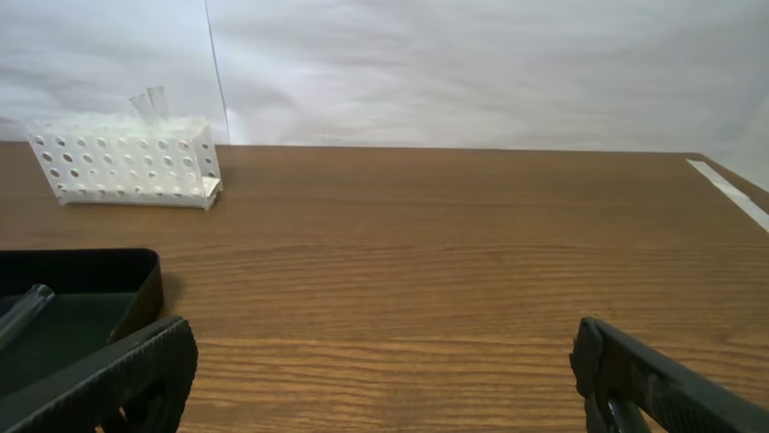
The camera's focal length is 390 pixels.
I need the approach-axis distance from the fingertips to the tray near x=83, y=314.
The tray near x=83, y=314: 168mm.
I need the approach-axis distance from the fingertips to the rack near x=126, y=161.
The rack near x=126, y=161: 334mm.
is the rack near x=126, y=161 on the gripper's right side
No
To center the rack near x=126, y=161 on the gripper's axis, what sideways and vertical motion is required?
It's 290mm left and 75mm down in the gripper's frame.
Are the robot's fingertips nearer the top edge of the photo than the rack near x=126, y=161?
No.
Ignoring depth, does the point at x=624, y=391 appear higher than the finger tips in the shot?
No.
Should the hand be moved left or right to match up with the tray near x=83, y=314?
It's left for the tray near x=83, y=314.
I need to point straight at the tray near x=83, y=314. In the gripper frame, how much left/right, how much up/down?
Shift 249mm left and 146mm down.
